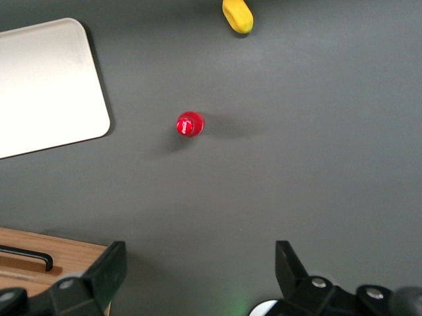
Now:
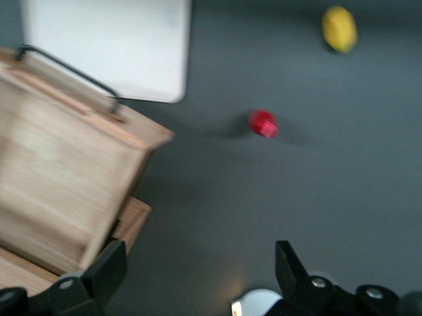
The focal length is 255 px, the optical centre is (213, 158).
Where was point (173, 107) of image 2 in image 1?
[108, 138]
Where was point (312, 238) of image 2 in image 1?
[295, 226]
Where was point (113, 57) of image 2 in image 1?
[34, 109]
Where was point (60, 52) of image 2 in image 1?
out of view
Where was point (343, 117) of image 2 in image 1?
[276, 94]
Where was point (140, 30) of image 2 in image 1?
[51, 76]
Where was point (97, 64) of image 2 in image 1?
[20, 121]
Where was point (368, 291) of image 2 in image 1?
on the gripper
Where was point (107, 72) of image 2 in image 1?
[32, 125]
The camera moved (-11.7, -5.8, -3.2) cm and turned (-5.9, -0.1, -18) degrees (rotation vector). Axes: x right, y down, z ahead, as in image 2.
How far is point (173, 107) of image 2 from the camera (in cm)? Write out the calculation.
Same point in image 1: (108, 138)
Lens distortion: small
Without the rotation = (108, 138) rotated by (5.9, 0.1, 18) degrees = (122, 79)
Parallax in x = 122 - 173 = -51 px
Pixels from centre = 122 - 213 = -91 px
Depth = (focal length · move right - pixels from centre · move ahead) / parallax = (255 · (-11.7) - (-91) · (-3.2)) / (-51) = (-2983.5 - 291.2) / (-51) = -3274.7 / (-51) = 64.2 cm
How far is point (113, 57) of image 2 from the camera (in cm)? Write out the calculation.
Same point in image 1: (34, 109)
Lens distortion: small
Without the rotation = (34, 109) rotated by (5.9, 0.1, 18) degrees = (57, 26)
Parallax in x = 57 - 113 = -56 px
Pixels from centre = 57 - 213 = -156 px
Depth = (focal length · move right - pixels from centre · move ahead) / parallax = (255 · (-11.7) - (-156) · (-3.2)) / (-56) = (-2983.5 - 499.2) / (-56) = -3482.7 / (-56) = 62.2 cm
